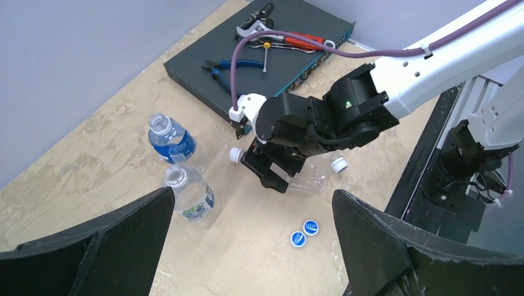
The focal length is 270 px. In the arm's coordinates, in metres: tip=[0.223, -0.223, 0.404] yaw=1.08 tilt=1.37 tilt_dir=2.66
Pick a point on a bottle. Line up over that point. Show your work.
Bottle: pixel (172, 141)
Where the gripper would land: (269, 270)
Error right in the picture: about -0.154 m
Error up in the picture: about 0.175 m
Picture right, in the arm's axes = (cos(yaw), sin(yaw)) = (cos(1.08), sin(1.08)) = (0.471, 0.882)
Picture up, in the arm's axes = (-sin(yaw), cos(yaw)) = (-0.882, 0.471)
Move = error right * picture right + error up * picture up = -0.154 * (0.471, 0.882) + 0.175 * (-0.882, 0.471) = (-0.227, -0.053) m
Goal = tip + move = (0.223, -0.223) + (-0.227, -0.053) = (-0.004, -0.276) m
Distance to move = sqrt((-0.227)^2 + (-0.053)^2) = 0.233 m
Lined up before the move (within 0.02 m)? 0.233 >= 0.02, so no
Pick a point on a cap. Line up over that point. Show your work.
Cap: pixel (310, 224)
Where the gripper would land: (269, 270)
Error right in the picture: about 0.079 m
Error up in the picture: about 0.081 m
Picture right, in the arm's axes = (cos(yaw), sin(yaw)) = (cos(1.08), sin(1.08)) = (0.471, 0.882)
Picture up, in the arm's axes = (-sin(yaw), cos(yaw)) = (-0.882, 0.471)
Move = error right * picture right + error up * picture up = 0.079 * (0.471, 0.882) + 0.081 * (-0.882, 0.471) = (-0.034, 0.108) m
Goal = tip + move = (0.223, -0.223) + (-0.034, 0.108) = (0.189, -0.115) m
Distance to move = sqrt((-0.034)^2 + 0.108^2) = 0.113 m
Lined up before the move (within 0.02 m)? 0.113 >= 0.02, so no
